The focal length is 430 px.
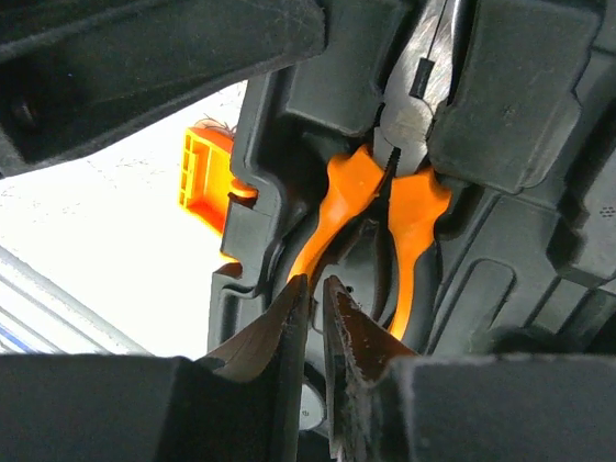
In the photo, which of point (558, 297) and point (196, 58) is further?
point (558, 297)

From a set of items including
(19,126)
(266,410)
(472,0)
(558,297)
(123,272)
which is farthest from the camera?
(123,272)

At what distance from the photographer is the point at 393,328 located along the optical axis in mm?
150

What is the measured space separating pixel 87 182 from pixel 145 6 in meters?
0.145

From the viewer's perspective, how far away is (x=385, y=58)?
0.115m

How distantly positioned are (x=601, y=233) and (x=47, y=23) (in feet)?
0.464

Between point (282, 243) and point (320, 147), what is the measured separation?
0.114 feet

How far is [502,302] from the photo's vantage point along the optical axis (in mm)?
152

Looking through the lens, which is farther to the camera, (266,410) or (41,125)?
(41,125)

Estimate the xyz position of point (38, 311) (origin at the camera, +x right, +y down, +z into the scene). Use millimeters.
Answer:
(-169, 50, 271)

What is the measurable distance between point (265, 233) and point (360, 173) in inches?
1.50

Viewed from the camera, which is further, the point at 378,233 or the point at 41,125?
the point at 378,233

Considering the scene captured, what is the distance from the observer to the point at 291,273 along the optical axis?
0.493 feet

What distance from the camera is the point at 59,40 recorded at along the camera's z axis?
0.082m

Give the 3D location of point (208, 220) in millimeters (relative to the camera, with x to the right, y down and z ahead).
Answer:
(-42, -5, 183)

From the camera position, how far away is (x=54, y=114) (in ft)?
0.308

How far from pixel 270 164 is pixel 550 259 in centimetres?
9.6

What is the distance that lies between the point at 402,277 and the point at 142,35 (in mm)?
102

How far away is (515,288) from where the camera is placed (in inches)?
5.85

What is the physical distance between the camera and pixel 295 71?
12.1 cm

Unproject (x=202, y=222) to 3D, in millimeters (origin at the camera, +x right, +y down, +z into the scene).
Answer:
(-45, -4, 184)

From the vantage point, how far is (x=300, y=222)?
146 millimetres

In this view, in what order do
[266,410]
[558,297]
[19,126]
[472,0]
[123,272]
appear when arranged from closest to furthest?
[266,410]
[19,126]
[472,0]
[558,297]
[123,272]
